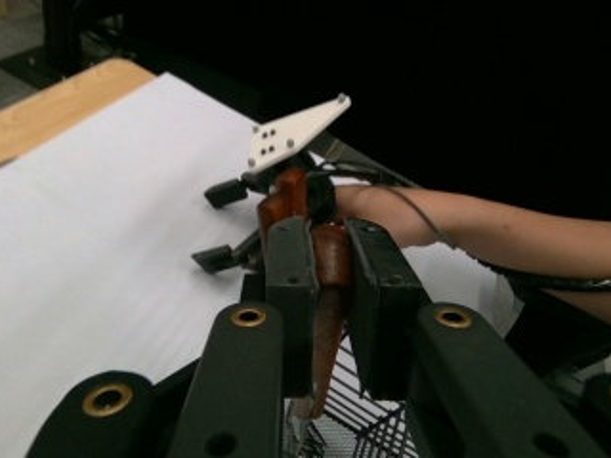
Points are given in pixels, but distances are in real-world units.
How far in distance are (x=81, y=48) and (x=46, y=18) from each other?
14.4cm

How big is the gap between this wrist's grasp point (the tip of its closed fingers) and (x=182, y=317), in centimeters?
26.2

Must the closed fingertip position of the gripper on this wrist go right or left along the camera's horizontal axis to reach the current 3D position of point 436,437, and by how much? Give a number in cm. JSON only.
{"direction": "right", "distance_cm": 1.6}

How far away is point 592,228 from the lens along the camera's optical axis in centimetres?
36.1

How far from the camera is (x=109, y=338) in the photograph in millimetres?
311

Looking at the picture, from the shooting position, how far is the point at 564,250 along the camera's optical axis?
353 mm

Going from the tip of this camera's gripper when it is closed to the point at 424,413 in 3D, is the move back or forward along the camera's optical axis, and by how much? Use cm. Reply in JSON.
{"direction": "back", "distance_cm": 4.0}

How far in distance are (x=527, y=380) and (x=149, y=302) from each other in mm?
328

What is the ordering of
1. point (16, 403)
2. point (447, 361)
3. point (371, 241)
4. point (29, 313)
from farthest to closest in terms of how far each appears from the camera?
point (29, 313), point (16, 403), point (371, 241), point (447, 361)

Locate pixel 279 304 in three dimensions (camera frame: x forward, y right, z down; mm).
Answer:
(77, -5, 14)

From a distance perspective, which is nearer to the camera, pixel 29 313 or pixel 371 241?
pixel 371 241

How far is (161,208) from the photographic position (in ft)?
1.336

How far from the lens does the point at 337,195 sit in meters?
0.374

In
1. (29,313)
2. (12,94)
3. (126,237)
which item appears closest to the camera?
(29,313)

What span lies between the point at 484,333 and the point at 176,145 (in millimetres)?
453

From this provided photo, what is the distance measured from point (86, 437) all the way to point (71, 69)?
1.772 m

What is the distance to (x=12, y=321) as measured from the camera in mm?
294

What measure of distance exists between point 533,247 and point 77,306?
1.236 feet

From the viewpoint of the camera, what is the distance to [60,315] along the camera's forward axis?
0.308m

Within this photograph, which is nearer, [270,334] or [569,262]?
[270,334]

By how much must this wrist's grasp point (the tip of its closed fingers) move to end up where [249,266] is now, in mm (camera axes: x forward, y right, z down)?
(231, -52, 23)

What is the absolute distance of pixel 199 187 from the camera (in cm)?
44.2

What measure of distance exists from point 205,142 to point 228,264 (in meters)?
0.195

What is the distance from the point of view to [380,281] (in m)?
0.078

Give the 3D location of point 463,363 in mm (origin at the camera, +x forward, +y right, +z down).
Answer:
(61, 23, 20)

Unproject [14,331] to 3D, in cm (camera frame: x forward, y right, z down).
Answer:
(29.0, -21.1, 7.4)

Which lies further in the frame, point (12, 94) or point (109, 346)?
point (12, 94)
